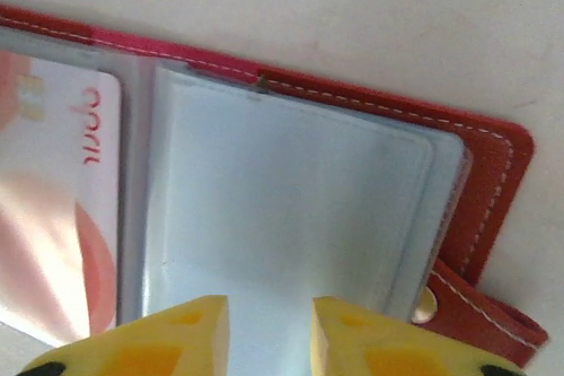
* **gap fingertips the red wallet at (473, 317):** 0.05 m.
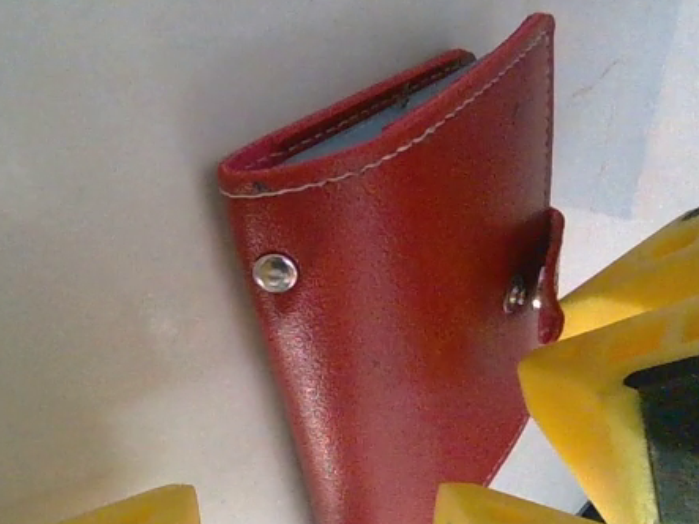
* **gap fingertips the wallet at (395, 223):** 0.05 m.
